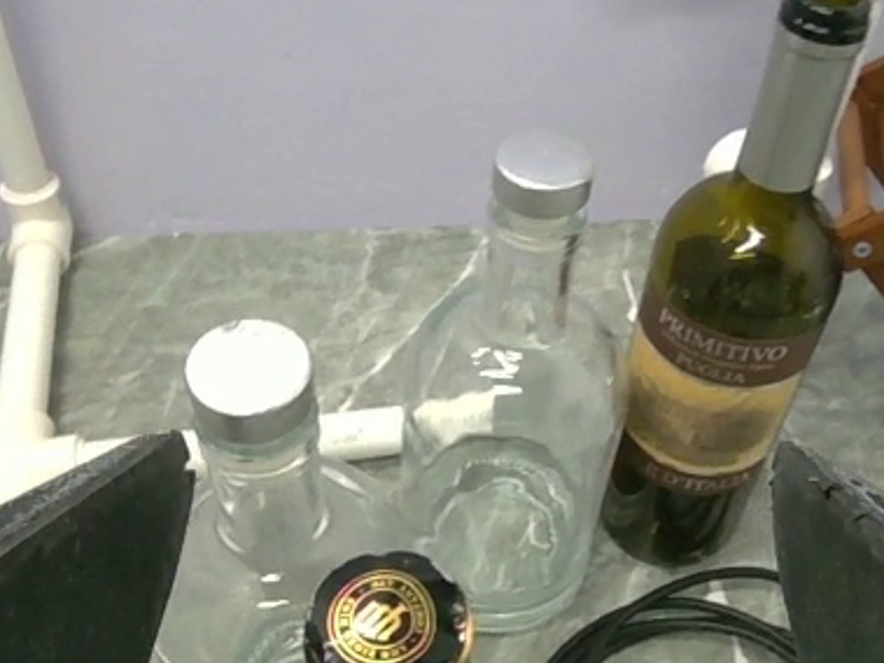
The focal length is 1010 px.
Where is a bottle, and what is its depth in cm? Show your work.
Position in the image: (738, 297)
Edge pixels: (653, 247), (837, 293)
Apparent size = sqrt((837 - 653)**2 + (293 - 247)**2) = 190 px
Actual size ~ 7.1 cm
Depth = focal length * actual size / apparent size = 1010 * 7.1 / 190 = 37.7 cm
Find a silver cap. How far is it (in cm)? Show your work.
Position in the image: (250, 379)
Edge pixels: (243, 320), (256, 443)
Apparent size = sqrt((256 - 243)**2 + (443 - 320)**2) = 124 px
Actual size ~ 3.4 cm
Depth = focal length * actual size / apparent size = 1010 * 3.4 / 124 = 27.7 cm
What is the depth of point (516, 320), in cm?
37.4
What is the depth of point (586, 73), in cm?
60.4
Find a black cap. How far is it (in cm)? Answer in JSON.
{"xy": [388, 631], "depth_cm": 17.2}
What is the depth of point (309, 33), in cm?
56.2
